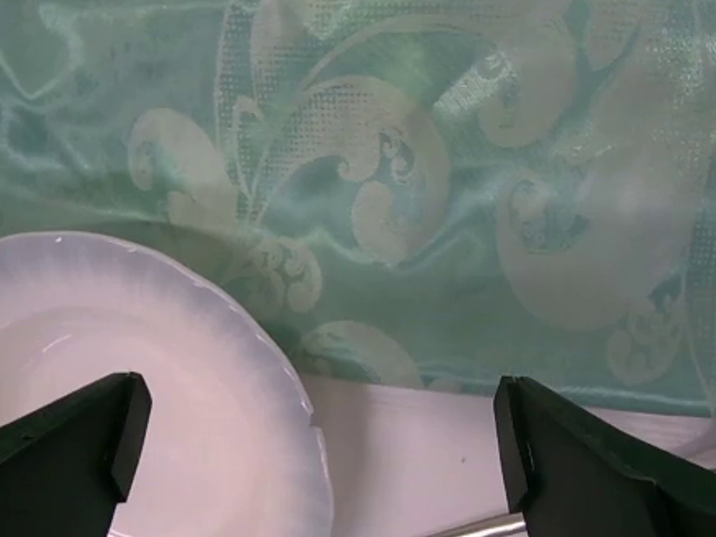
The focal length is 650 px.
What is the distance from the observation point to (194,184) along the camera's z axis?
0.864 ft

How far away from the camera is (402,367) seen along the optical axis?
25.5 centimetres

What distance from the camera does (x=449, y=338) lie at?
25.3 centimetres

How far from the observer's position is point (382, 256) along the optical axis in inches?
10.03

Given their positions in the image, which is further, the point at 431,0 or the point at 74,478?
the point at 431,0

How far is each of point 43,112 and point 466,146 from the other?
0.17 m

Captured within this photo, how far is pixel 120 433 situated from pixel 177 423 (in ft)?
0.54

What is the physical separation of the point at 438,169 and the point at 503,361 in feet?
0.26

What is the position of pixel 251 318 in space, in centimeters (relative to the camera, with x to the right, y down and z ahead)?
(-3.9, 1.9, 23.6)

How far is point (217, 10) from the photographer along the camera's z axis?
0.24 metres

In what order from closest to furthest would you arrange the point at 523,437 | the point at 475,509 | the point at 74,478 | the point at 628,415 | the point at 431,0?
the point at 74,478 < the point at 523,437 < the point at 431,0 < the point at 628,415 < the point at 475,509

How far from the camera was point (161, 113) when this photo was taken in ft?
0.85

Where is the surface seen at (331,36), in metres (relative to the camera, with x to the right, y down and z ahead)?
(-0.010, -0.084, 0.239)

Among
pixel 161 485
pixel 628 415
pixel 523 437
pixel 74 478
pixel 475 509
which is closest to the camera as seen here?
pixel 74 478

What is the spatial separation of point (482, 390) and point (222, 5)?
0.18 metres

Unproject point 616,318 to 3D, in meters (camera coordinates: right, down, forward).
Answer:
(0.098, 0.019, 0.244)

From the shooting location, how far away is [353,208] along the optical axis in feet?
0.83

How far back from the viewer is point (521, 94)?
0.763 feet

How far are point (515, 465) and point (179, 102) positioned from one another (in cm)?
19.0

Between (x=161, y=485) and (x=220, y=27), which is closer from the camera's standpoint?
(x=220, y=27)

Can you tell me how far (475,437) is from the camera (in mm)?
270

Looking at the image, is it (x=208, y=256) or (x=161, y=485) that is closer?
(x=208, y=256)
